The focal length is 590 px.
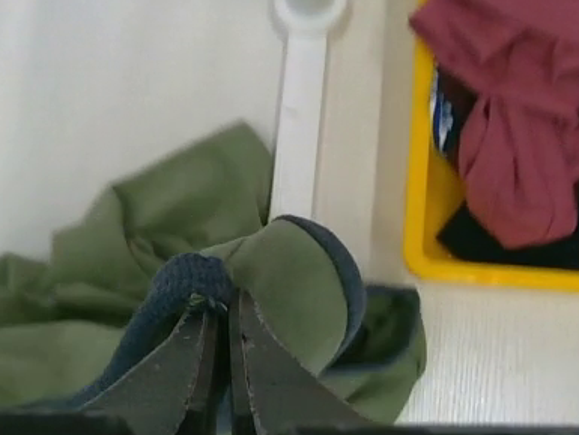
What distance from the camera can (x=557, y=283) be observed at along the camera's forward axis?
0.356 metres

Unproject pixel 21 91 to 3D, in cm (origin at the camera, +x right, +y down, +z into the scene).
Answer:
(-21.8, -10.3, 46.2)

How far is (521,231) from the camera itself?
35.9 centimetres

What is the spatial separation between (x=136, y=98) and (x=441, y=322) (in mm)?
282

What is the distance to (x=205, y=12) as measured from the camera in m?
0.467

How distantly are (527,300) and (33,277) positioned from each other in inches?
12.89

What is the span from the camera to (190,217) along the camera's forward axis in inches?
16.29

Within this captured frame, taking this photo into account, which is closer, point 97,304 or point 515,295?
point 97,304

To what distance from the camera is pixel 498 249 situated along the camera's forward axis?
379mm

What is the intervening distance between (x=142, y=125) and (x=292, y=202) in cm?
13.6

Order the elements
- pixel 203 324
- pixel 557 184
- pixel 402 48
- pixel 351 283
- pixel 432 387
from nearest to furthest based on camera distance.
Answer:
1. pixel 203 324
2. pixel 351 283
3. pixel 557 184
4. pixel 432 387
5. pixel 402 48

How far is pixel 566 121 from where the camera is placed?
1.167 ft

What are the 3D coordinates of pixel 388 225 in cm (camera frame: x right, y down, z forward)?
(7.0, 0.5, 42.6)

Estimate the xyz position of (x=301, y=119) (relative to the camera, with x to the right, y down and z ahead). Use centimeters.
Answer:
(0.8, -7.0, 42.6)

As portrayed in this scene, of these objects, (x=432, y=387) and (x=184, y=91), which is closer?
(x=432, y=387)

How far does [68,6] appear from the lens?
0.475 metres

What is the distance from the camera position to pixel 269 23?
463 mm

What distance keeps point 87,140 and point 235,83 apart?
12.3 centimetres

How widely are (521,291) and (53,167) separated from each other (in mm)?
354

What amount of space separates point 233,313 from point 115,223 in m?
0.287

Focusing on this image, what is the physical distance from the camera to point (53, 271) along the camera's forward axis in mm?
366

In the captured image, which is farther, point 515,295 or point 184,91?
point 184,91

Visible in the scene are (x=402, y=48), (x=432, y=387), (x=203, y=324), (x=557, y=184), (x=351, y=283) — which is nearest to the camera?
(x=203, y=324)
